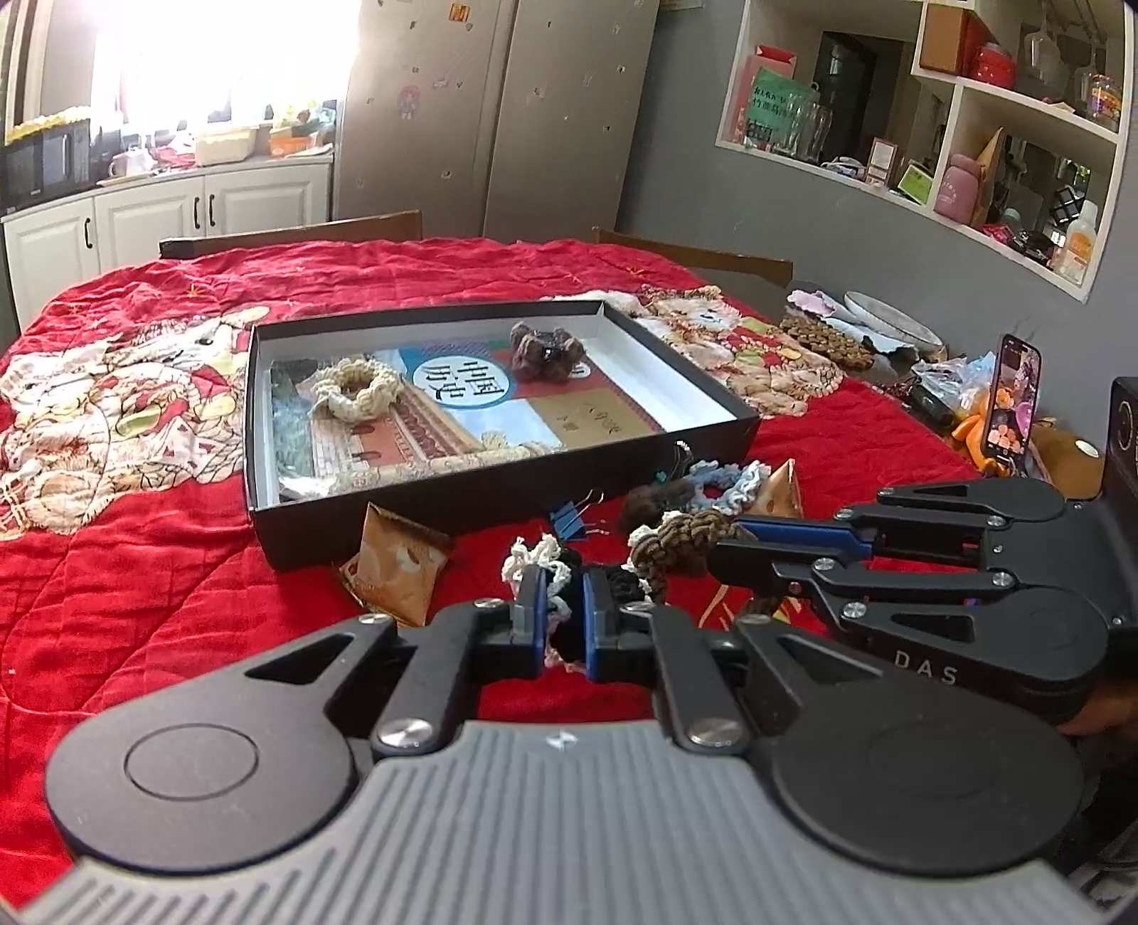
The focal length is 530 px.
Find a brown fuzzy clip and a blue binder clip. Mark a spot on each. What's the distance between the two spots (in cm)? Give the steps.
Brown fuzzy clip: pixel (546, 349), depth ≈ 39.7 cm
Blue binder clip: pixel (572, 516), depth ≈ 29.0 cm
Gap across the image ≈ 11.5 cm
Depth gap = 39.7 − 29.0 = 10.7 cm
Distance = √(gap across the image² + depth gap²) = √(11.5² + 10.7²) = 15.7 cm
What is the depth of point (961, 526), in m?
0.156
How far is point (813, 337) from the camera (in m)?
0.692
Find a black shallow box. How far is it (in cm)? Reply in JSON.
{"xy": [711, 440], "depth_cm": 33.5}
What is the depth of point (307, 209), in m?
1.521
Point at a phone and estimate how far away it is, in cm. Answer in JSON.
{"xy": [1009, 405], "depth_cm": 43.7}
